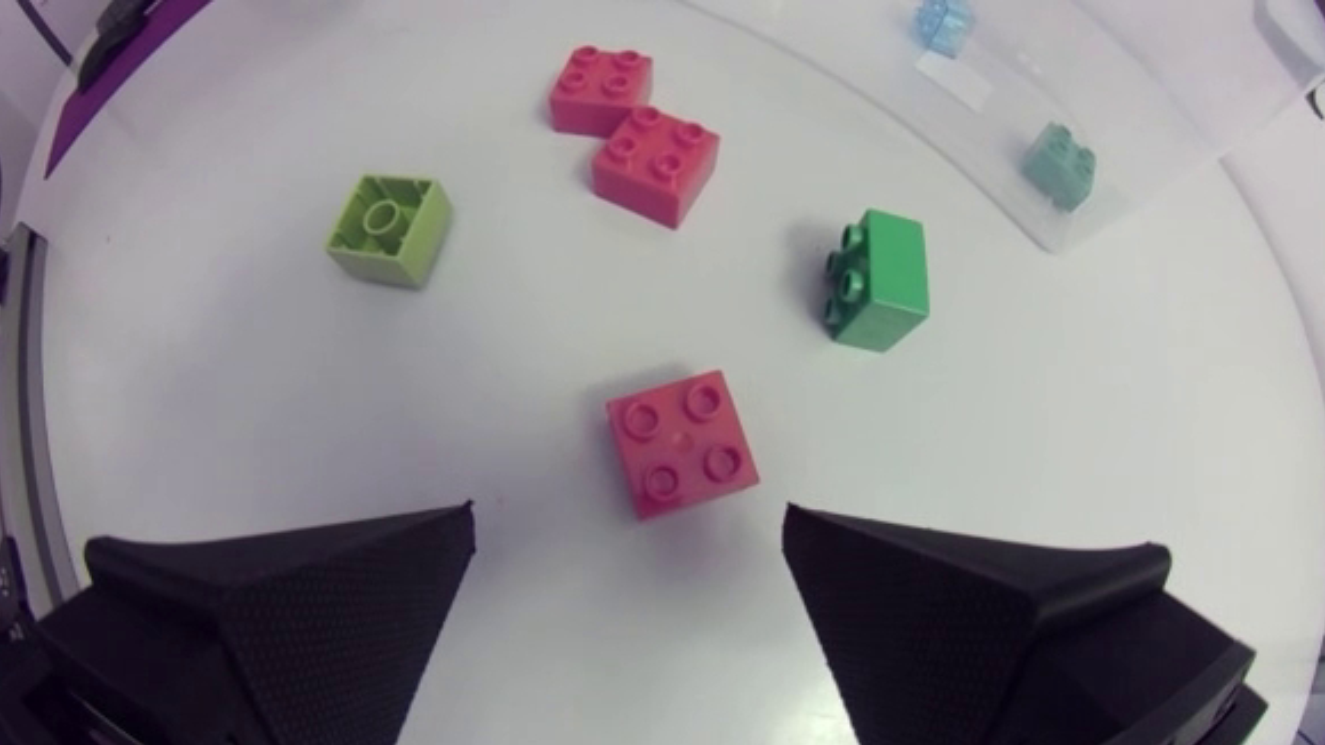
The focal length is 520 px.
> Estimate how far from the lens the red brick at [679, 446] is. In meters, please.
Somewhere near 0.129 meters.
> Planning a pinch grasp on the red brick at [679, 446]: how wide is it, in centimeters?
Around 3.2 centimeters, I'd say.
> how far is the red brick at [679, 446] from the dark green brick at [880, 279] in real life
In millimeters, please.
roughly 71 millimeters
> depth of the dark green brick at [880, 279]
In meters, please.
It's about 0.128 meters away.
